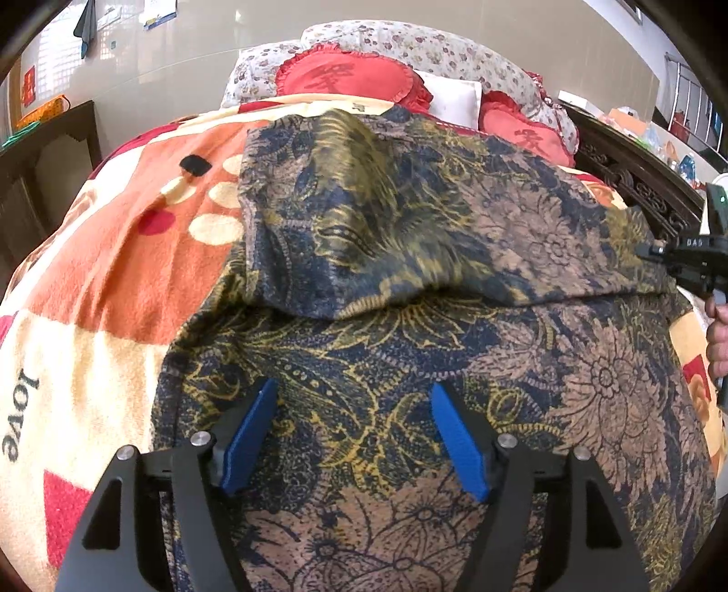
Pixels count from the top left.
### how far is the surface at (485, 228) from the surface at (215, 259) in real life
around 18.2 cm

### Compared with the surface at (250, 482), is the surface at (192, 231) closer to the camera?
no

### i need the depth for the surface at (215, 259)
around 14.9 cm

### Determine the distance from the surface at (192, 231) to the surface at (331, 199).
around 9.4 cm

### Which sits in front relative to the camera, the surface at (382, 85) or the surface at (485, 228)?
the surface at (485, 228)

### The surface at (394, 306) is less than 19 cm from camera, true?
yes

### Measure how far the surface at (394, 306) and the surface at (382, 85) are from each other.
around 64.8 cm

